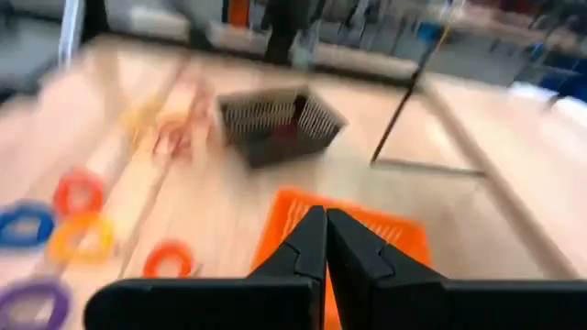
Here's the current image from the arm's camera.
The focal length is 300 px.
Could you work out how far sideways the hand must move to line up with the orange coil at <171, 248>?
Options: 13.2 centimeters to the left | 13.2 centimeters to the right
13.2 centimeters to the left
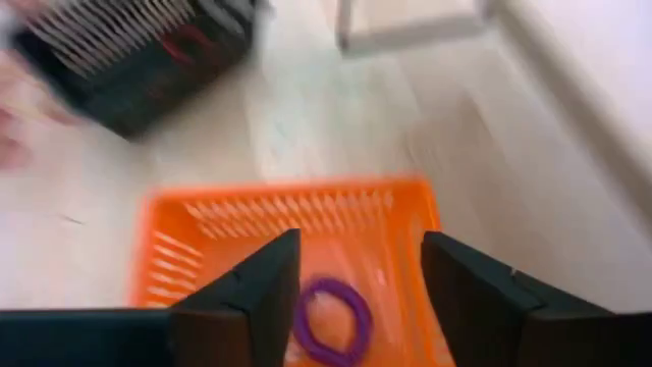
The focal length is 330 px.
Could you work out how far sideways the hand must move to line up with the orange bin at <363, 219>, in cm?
1.3 centimeters to the right
